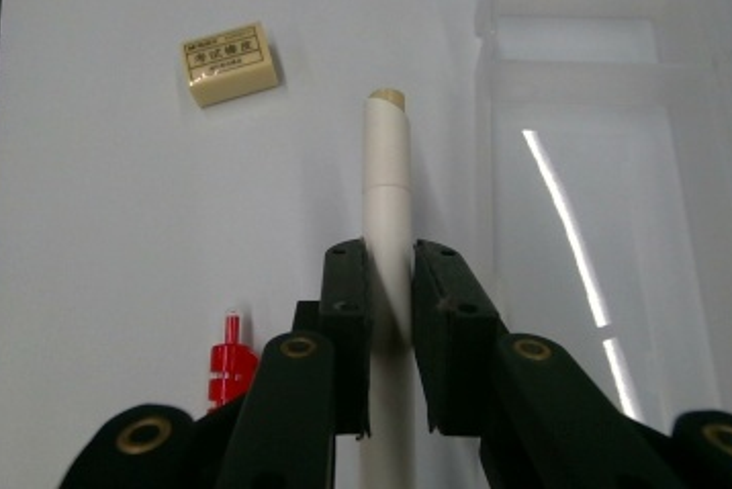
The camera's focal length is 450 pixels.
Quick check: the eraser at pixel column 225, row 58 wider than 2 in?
no
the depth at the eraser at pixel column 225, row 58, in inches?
Roughly 6.4 in.
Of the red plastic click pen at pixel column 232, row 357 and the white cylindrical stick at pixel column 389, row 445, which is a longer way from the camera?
The red plastic click pen is the more distant one.
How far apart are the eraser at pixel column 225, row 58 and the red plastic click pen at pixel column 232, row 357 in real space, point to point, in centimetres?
Roughly 10.7 cm in a straight line.
